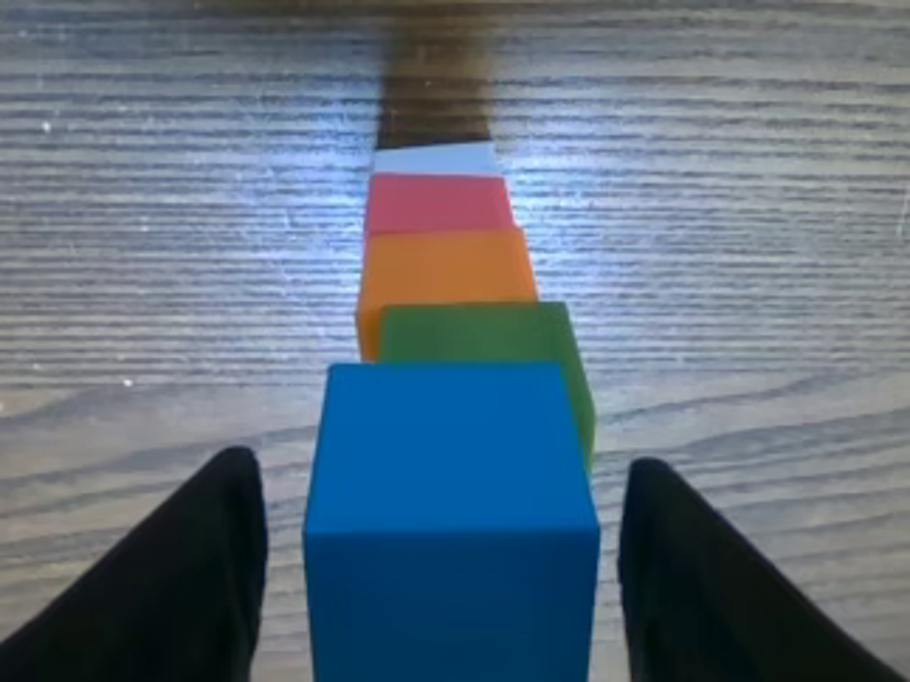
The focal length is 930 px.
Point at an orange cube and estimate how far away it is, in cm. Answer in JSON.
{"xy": [471, 263], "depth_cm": 14.5}
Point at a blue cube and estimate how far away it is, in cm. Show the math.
Location: (452, 522)
Endpoints: (305, 541), (598, 541)
Size in pixels = 598 - 305 = 293 px
Actual size ≈ 2.5 cm
Distance = focal length * actual size / size in pixels = 930 * 2.5 / 293 = 7.9 cm
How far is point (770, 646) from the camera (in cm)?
6.5
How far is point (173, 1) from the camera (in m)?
0.189
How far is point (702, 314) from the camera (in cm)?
22.0
